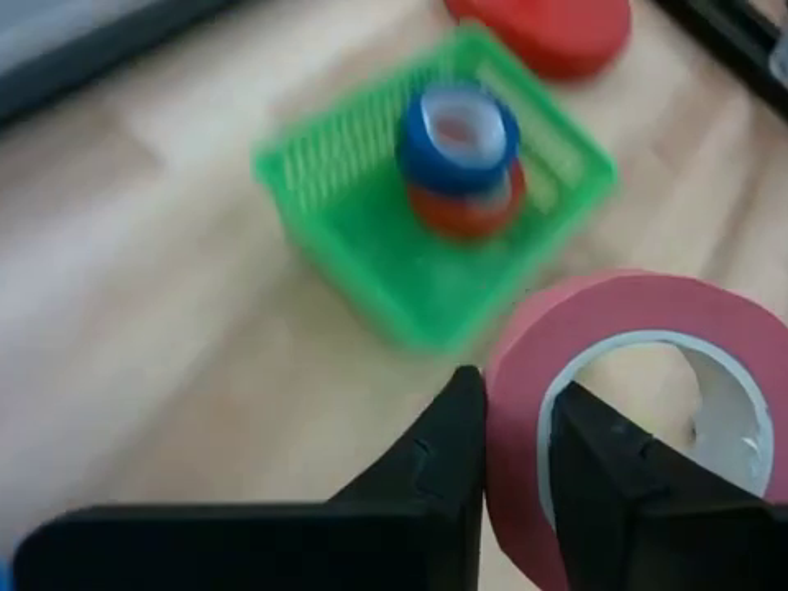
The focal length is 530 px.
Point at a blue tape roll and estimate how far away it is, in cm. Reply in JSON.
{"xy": [457, 145], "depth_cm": 28.7}
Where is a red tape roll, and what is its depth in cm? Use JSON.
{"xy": [621, 309], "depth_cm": 9.7}
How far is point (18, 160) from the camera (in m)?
0.275
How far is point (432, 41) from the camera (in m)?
0.410
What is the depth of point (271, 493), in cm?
25.7
